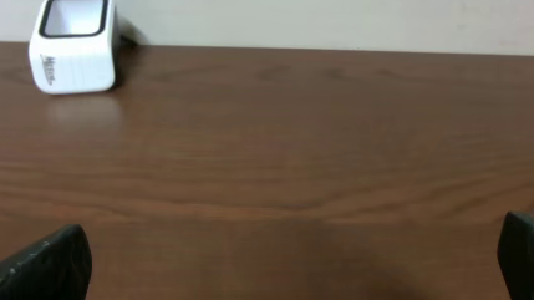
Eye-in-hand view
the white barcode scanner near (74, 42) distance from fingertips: 44.3 centimeters
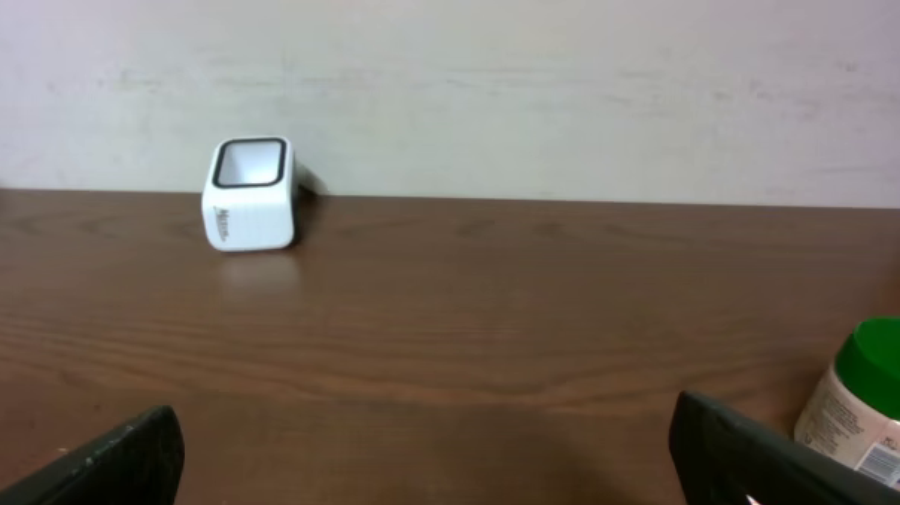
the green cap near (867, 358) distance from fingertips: 27.0 centimeters
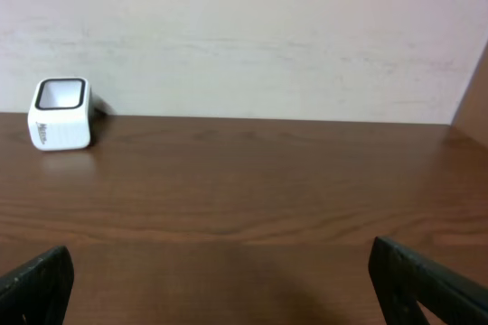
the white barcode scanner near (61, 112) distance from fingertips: 44.4 centimeters
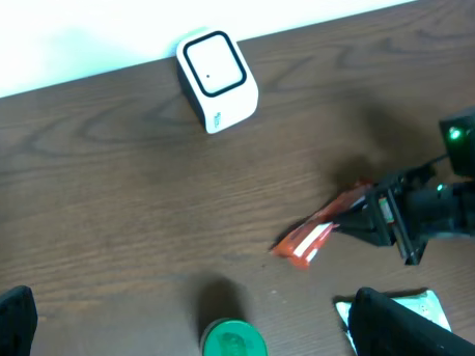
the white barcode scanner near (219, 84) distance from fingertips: 42.0 centimeters
